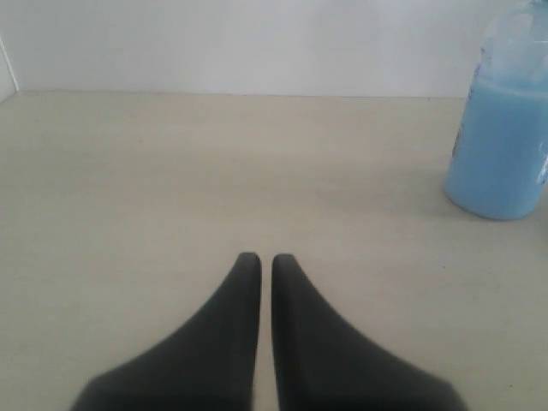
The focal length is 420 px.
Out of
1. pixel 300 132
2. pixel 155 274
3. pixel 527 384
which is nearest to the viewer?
pixel 527 384

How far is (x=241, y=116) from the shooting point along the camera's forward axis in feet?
2.006

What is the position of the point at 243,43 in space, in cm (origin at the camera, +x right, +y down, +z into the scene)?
(-4.4, -21.6, 63.8)

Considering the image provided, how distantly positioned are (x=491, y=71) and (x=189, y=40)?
0.442m

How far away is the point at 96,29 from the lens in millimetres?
644

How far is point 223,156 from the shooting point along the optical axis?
20.41 inches

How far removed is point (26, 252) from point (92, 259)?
6.3 centimetres

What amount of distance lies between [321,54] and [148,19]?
0.263 meters

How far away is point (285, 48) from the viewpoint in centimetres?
63.7

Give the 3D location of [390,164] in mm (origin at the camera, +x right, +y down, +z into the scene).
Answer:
(137, -25, 492)

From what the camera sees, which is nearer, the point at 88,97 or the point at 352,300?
the point at 352,300

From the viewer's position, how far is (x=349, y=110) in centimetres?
61.9

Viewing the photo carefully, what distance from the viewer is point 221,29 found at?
630 mm

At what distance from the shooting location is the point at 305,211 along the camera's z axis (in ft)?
1.386

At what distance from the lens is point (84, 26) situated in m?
0.643

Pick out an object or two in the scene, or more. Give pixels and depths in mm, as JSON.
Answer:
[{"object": "bottle", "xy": [503, 128], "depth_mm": 355}]

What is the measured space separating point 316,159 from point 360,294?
20.8cm

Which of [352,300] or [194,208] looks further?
[194,208]
